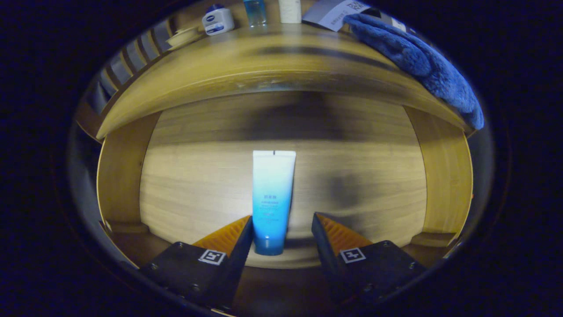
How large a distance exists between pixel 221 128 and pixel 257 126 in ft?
0.169

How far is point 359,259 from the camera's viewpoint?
5.3cm

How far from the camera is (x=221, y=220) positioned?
0.486 ft

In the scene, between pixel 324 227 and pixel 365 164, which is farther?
pixel 365 164

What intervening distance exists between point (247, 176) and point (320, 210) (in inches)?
3.69

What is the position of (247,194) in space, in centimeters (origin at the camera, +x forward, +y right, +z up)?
(15.6, -4.2, -3.9)

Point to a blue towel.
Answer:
(422,61)

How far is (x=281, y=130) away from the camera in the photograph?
17.6 cm

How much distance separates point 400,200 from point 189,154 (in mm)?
302

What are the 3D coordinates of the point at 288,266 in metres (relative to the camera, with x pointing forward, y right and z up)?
(0.129, 0.005, -0.137)

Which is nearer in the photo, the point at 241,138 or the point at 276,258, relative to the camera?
the point at 276,258

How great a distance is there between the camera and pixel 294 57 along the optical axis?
62mm

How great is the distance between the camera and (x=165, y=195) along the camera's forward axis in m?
0.158

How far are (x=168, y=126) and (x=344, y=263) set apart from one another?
0.313 metres

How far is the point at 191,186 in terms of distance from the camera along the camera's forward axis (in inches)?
6.34

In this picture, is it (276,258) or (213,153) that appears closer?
(276,258)

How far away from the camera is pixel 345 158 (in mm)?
163

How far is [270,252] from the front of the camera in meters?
0.120

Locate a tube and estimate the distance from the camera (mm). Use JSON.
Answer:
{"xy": [273, 198], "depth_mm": 129}
